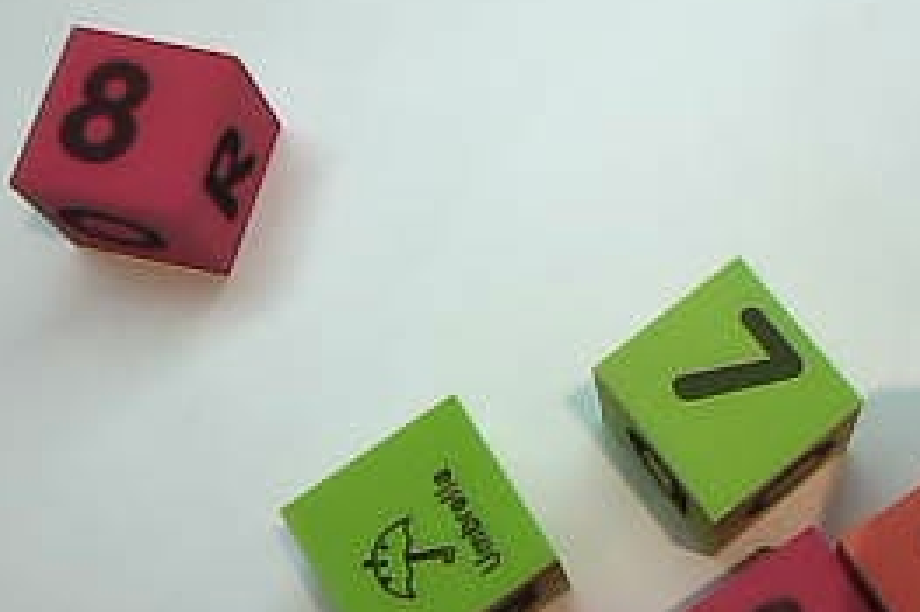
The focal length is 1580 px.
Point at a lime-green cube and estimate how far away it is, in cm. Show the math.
Pixel: (428, 550)
Edge pixels: (329, 606), (512, 489)
Apparent size = sqrt((512 - 329)^2 + (606 - 489)^2) = 217 px
Actual size: about 5.2 cm
Depth = focal length * actual size / apparent size = 1580 * 5.2 / 217 = 37.9 cm
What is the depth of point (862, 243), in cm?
47.2
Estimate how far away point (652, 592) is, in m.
0.433
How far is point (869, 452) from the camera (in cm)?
44.6
